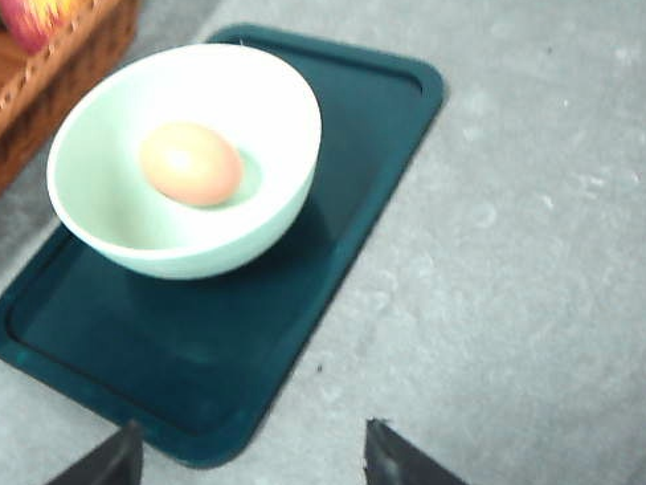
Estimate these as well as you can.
[request] would the tan egg be more than 5 inches across
Write 1 for yes and 0 for no.
[reply] 0
[request] what depth is the tan egg at
(Unit: inches) Round it.
[reply] 12 inches
